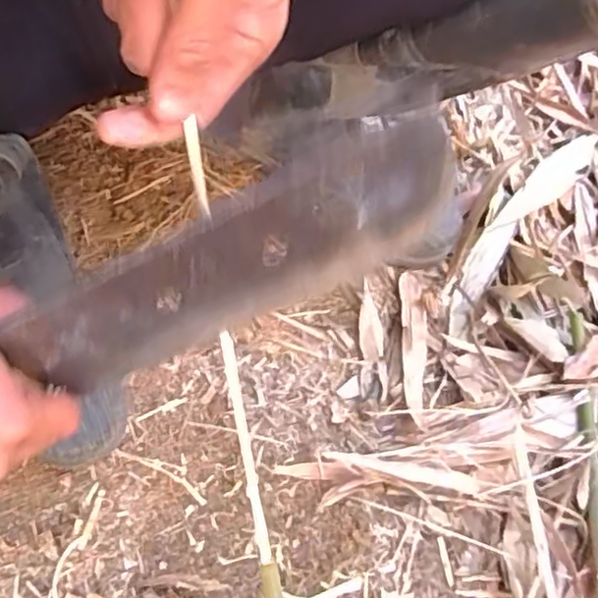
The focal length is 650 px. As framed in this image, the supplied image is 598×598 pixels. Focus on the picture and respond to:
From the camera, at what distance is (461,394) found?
0.564 meters

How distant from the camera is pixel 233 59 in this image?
27.2cm

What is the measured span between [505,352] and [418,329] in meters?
0.078

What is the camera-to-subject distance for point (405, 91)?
1.597 feet

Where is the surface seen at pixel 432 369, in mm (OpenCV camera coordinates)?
(113, 62, 568)

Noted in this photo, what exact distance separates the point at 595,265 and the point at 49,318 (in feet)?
1.783

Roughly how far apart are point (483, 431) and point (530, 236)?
0.748 feet

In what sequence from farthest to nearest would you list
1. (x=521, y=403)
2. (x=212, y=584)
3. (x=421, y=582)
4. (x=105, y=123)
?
(x=521, y=403)
(x=421, y=582)
(x=212, y=584)
(x=105, y=123)

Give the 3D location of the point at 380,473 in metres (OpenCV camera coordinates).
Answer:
(0.058, 0.126, 0.465)

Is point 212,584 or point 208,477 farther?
point 208,477

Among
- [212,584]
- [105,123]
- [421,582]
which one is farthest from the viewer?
[421,582]

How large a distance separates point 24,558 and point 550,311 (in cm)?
50.1

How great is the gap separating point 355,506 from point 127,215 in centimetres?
28.9

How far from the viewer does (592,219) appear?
69.2 cm

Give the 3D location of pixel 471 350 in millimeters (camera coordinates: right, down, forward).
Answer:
(146, 45, 571)

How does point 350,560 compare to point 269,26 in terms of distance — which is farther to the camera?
point 350,560

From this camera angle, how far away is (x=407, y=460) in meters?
0.483

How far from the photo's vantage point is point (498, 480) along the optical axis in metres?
0.507

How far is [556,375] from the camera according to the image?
56.1 cm

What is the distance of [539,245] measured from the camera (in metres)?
0.653

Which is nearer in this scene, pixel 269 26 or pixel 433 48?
pixel 269 26

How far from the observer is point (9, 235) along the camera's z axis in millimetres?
400

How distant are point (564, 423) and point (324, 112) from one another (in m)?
0.304
